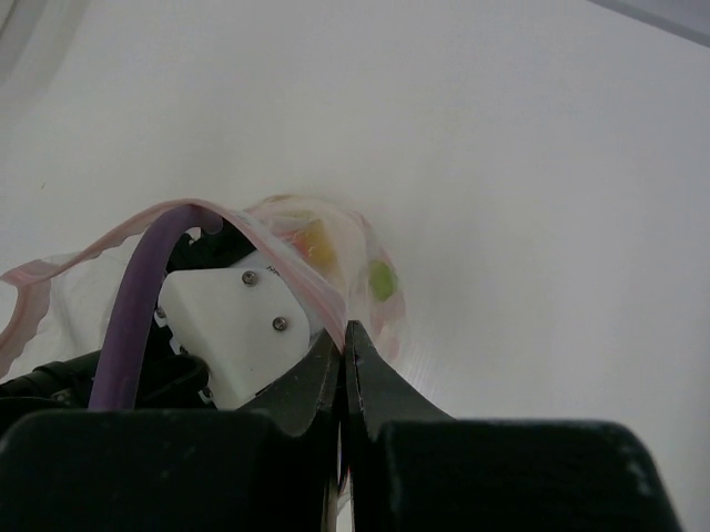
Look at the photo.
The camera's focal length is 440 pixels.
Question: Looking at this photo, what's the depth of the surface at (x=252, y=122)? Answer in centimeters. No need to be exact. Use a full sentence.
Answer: The z-distance from the camera to the surface at (x=252, y=122) is 45 centimetres.

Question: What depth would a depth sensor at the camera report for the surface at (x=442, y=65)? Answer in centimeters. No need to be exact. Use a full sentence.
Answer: Along the camera's viewing axis, the surface at (x=442, y=65) is 48 centimetres out.

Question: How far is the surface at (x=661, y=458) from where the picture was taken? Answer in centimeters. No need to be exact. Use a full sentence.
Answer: From the viewpoint of this photo, the surface at (x=661, y=458) is 43 centimetres away.

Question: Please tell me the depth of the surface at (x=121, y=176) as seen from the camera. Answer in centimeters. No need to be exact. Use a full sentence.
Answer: The depth of the surface at (x=121, y=176) is 43 centimetres.

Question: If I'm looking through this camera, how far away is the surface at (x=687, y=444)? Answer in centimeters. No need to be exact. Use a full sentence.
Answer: From where the picture was taken, the surface at (x=687, y=444) is about 44 centimetres away.

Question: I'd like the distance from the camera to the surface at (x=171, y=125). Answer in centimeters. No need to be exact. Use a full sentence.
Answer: Seen from the camera, the surface at (x=171, y=125) lies at a depth of 44 centimetres.

